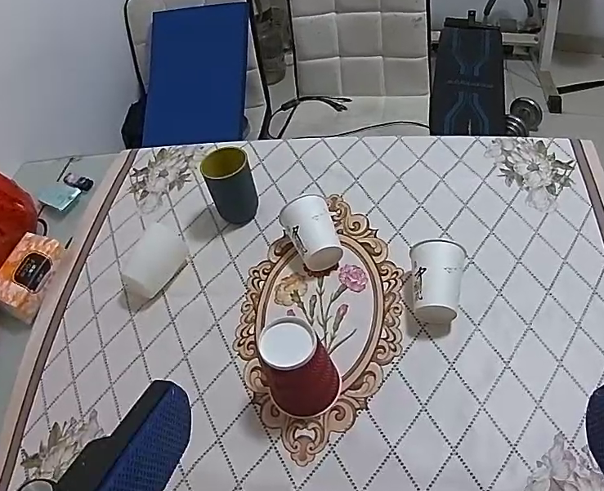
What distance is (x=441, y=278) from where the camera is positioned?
62.7 centimetres

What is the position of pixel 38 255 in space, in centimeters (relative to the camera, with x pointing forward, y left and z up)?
(79.6, 47.1, -1.7)

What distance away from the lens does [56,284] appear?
0.78 meters

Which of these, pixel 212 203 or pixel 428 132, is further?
pixel 428 132

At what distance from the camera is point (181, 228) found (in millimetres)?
825

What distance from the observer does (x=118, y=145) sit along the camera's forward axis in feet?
4.73

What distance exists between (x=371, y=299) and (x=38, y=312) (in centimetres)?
54.5

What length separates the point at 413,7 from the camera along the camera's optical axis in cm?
121.3

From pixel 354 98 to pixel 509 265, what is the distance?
922 mm

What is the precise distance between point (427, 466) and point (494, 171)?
0.51 metres

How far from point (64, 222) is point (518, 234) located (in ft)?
2.69

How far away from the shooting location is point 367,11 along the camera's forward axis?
1.25 metres

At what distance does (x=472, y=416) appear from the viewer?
1.803ft

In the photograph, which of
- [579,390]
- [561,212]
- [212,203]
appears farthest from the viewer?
[212,203]

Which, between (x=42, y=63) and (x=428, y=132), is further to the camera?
(x=428, y=132)

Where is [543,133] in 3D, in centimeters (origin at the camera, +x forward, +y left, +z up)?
(191.8, -102.0, 48.8)

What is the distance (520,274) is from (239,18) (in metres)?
1.02

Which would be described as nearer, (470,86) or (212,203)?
(212,203)

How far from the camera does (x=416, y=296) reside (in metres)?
0.63

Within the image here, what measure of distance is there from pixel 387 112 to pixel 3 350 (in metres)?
1.18

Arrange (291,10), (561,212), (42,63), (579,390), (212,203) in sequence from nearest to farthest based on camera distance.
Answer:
(579,390) < (561,212) < (212,203) < (42,63) < (291,10)

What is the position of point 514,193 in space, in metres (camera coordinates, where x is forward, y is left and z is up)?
(0.760, -0.346, 0.087)

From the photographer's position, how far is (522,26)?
7.213 feet
